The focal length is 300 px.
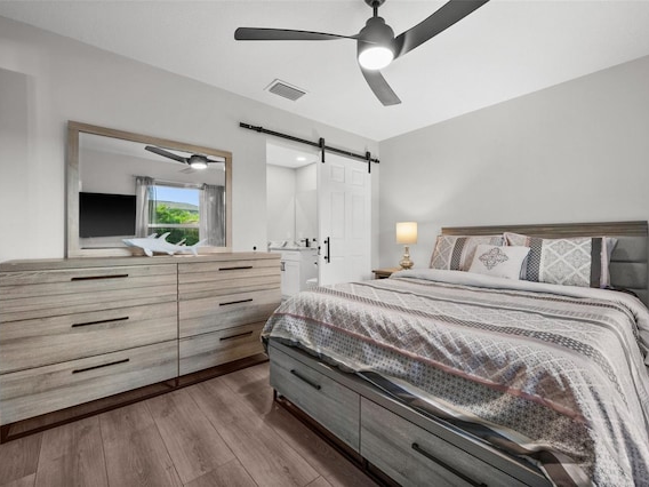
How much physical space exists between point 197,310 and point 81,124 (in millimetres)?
1576

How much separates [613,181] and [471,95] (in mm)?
1427

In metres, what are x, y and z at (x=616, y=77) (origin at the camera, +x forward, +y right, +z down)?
(2.41, 2.41, -1.37)

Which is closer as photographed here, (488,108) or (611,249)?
(611,249)

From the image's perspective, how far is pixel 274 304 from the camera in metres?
2.71

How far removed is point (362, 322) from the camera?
1.45 meters

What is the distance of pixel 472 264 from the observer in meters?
2.51

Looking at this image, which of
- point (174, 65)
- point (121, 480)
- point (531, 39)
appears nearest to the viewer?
point (121, 480)

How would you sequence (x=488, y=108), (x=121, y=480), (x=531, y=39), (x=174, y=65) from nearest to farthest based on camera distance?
(x=121, y=480), (x=531, y=39), (x=174, y=65), (x=488, y=108)

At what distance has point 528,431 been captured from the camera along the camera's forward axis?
2.88ft

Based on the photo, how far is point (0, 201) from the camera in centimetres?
201

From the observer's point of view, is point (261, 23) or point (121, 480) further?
point (261, 23)

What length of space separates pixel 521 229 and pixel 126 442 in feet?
11.3

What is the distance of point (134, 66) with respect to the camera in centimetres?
249

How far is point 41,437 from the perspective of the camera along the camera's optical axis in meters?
1.71

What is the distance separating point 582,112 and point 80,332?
4146 millimetres

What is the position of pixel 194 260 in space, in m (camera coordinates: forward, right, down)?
(2.27, -0.95, 0.12)

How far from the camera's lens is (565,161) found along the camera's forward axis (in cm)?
268

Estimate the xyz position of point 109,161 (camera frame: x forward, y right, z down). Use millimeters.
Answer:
(2373, -1639, -624)

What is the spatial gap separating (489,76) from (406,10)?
1.17 metres

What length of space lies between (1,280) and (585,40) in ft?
13.0

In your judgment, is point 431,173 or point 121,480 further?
point 431,173

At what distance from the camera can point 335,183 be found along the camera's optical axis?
152 inches
